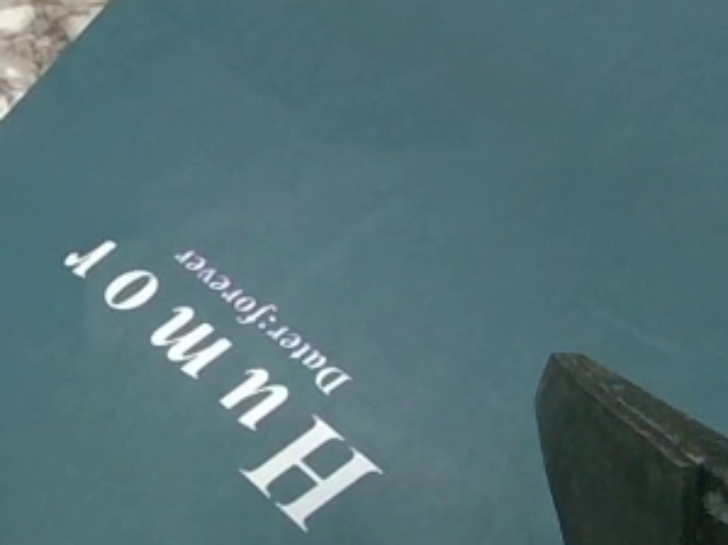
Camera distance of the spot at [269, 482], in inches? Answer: Looks like 7.7 inches.
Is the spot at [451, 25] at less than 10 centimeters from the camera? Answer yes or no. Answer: no
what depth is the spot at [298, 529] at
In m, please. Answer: Approximately 0.191 meters.
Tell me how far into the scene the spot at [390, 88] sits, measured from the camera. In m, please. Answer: I'd say 0.223 meters.
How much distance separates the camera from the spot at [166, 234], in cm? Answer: 22.1 centimeters, roughly.
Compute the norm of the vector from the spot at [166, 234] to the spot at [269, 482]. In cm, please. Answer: It comes to 5.9 centimeters.
